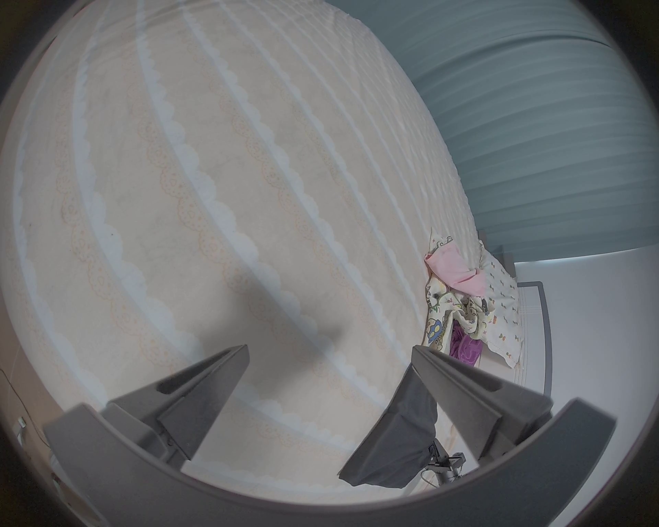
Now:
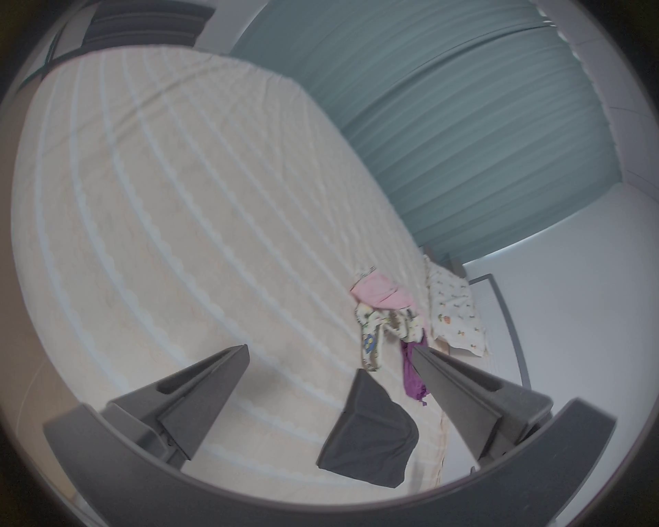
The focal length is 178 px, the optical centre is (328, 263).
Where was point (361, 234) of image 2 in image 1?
[437, 194]
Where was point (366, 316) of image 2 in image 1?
[436, 296]
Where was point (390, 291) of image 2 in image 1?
[470, 272]
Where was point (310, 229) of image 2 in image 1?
[391, 166]
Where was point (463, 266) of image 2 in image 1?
[515, 264]
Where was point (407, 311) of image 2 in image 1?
[482, 301]
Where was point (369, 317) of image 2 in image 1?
[440, 298]
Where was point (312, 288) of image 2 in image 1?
[388, 244]
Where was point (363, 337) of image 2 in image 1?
[429, 322]
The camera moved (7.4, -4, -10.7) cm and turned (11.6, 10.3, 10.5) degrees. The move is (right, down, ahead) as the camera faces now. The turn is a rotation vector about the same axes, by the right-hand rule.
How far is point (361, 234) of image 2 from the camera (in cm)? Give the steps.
In image 1: (437, 194)
Lens distortion: too large to triangulate
Depth ≈ 62.7 cm
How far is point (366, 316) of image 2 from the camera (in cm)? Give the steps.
In image 1: (436, 296)
Lens distortion: too large to triangulate
Depth ≈ 44.2 cm
